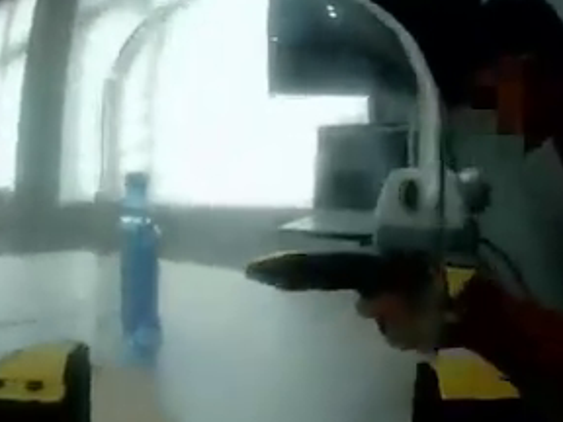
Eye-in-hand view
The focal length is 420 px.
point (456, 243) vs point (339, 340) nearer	point (456, 243)
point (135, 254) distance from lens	43.9 centimetres
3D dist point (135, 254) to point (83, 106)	221.4 centimetres
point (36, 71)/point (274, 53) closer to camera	point (274, 53)
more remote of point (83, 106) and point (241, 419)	point (83, 106)
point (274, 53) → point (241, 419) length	88.0 centimetres
